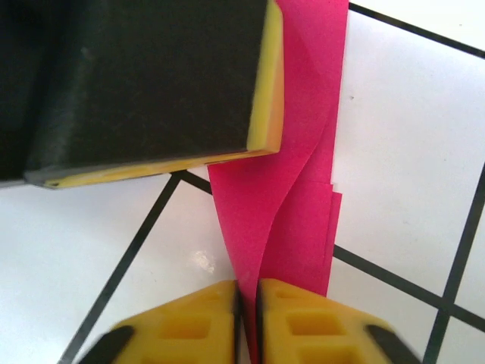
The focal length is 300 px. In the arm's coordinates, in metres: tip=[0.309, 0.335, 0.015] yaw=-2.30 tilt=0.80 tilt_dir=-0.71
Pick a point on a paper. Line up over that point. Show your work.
Paper: at (276, 204)
Spot straight below the gripper: (248, 295)
Offset right in the picture ≈ 0.010 m
Offset up in the picture ≈ 0.029 m
Picture right, in the arm's axes = (cos(yaw), sin(yaw)) = (cos(-2.30), sin(-2.30)) = (-0.666, -0.746)
Picture up, in the arm's axes = (-sin(yaw), cos(yaw)) = (0.746, -0.666)
Move = offset right × picture right + offset up × picture up = 0.010 × (-0.666, -0.746) + 0.029 × (0.746, -0.666) = (0.015, -0.027) m
Target = tip + move = (0.309, 0.335) + (0.015, -0.027) = (0.324, 0.308) m
Length of the move = √(0.015² + (-0.027)²) = 0.031 m
Already lined up (within 0.02 m)? 0.031 ≥ 0.02, so no
